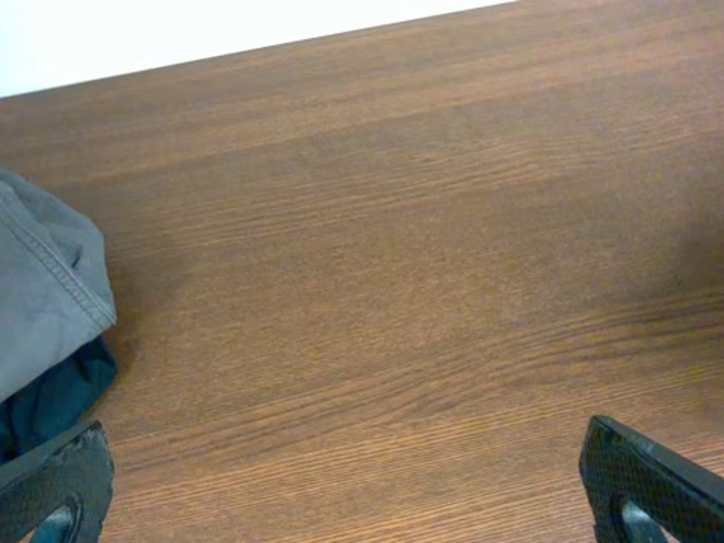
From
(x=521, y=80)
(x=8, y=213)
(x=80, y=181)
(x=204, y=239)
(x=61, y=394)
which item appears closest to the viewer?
(x=61, y=394)

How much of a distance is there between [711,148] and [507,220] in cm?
20.1

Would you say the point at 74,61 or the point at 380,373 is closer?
the point at 380,373

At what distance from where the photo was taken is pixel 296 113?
477 mm

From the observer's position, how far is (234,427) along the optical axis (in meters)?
0.323

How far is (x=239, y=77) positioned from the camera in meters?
0.508

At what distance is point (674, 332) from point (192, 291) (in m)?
0.354

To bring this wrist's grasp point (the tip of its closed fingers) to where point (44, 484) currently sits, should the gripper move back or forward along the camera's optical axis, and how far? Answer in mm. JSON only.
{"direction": "back", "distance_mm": 21}

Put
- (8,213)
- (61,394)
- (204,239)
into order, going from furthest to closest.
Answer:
(204,239) → (8,213) → (61,394)

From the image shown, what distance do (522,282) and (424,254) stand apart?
77mm

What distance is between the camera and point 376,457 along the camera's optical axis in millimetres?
310

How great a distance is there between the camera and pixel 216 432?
321mm

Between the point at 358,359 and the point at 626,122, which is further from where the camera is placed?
the point at 626,122

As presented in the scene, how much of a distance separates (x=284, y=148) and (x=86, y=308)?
22.8 centimetres

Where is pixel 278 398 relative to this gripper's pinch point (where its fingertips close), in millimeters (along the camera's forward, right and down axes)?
(236, -54, 53)

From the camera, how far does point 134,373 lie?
345 mm

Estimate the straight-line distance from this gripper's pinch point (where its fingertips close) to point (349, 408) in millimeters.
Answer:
239

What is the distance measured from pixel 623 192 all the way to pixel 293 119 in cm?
30.2

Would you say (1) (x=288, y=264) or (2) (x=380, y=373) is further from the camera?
(1) (x=288, y=264)

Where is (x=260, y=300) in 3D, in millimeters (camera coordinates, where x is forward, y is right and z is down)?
(372, -78, 22)

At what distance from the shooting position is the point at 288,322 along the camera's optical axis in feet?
1.188

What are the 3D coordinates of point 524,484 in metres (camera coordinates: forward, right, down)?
(0.299, 0.099, 0.130)

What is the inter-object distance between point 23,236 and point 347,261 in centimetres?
22.8

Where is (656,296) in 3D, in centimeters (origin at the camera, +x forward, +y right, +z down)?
(36.1, 21.5, 1.8)

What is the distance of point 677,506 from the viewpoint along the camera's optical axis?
7.0cm

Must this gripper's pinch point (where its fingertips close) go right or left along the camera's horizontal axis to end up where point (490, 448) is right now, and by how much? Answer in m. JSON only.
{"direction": "right", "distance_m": 0.085}

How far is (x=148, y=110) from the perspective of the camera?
488 mm
